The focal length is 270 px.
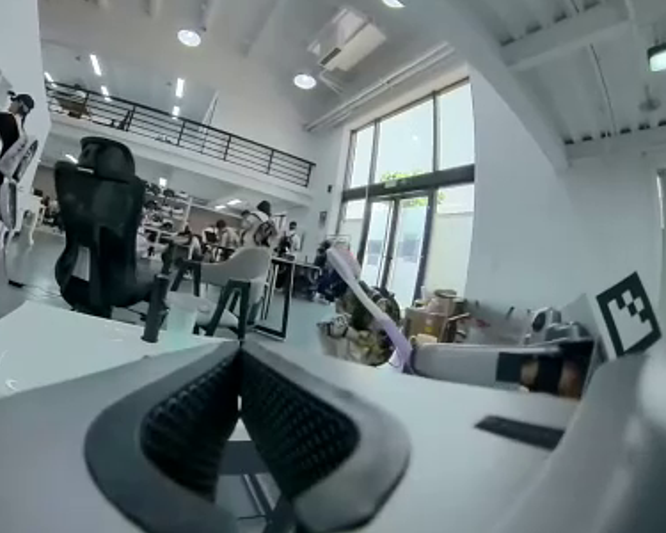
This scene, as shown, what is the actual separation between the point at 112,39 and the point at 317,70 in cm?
488.5

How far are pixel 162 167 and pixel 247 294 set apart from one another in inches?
219.82

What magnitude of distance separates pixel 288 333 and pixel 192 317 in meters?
2.12

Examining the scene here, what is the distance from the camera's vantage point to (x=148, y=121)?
4.50m

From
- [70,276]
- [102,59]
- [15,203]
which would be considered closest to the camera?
[70,276]

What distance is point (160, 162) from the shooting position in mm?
4742

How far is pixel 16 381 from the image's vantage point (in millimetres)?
229

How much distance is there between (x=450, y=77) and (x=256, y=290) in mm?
5265

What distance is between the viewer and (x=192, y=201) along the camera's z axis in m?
5.68

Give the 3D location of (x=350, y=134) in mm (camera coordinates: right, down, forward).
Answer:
(588, -3260, 6399)

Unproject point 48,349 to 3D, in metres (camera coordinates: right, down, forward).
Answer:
(-0.533, 0.204, 0.342)

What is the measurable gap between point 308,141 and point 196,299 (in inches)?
261.88

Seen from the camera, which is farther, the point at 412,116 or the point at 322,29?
the point at 412,116

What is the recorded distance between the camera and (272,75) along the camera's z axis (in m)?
5.67

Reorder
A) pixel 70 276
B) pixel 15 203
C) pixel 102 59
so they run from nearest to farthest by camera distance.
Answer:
pixel 70 276 → pixel 15 203 → pixel 102 59

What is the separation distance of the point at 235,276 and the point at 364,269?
460.9 centimetres

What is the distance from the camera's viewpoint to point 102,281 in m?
0.91

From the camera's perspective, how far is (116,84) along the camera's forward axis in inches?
150.84

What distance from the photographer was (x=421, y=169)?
5.00 meters

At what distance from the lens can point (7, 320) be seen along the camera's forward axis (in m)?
0.32

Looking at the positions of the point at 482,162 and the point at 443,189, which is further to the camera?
the point at 443,189

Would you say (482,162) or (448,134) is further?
(448,134)

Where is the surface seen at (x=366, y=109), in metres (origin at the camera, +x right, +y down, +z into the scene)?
(0.949, -3.487, 5.646)
